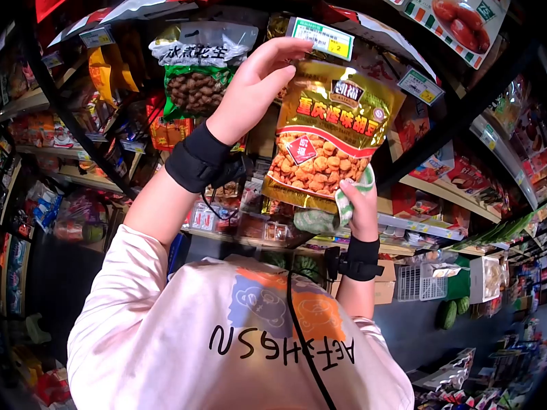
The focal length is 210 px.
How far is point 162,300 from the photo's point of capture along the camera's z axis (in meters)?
0.189

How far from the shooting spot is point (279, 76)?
0.631 ft

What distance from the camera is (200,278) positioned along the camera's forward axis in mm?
250

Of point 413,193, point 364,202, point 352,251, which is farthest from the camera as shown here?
point 413,193

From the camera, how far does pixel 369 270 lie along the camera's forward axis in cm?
36.4

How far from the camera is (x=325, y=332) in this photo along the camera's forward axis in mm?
222

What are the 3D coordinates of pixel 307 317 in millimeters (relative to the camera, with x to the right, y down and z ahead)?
(45, 144, 241)

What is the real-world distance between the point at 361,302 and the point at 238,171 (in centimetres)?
34.7

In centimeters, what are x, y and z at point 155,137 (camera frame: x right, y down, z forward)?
(-43.2, -25.2, 66.1)

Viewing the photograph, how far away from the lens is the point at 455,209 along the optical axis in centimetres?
71.1

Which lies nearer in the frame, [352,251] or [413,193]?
[352,251]

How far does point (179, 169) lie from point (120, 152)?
2.297ft

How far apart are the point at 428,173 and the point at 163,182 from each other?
547 millimetres

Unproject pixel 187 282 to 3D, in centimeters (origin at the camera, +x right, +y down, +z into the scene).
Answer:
(-11.0, 10.0, 24.2)

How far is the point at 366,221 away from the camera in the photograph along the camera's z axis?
33.2cm

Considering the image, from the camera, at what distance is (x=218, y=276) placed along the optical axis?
256mm

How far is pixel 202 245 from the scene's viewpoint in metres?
1.371

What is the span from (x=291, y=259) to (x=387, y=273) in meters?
0.746

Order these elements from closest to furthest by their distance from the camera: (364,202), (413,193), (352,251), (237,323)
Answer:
(237,323) → (364,202) → (352,251) → (413,193)

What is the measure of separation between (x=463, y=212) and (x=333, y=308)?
98.2 centimetres

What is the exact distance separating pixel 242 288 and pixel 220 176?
154 mm
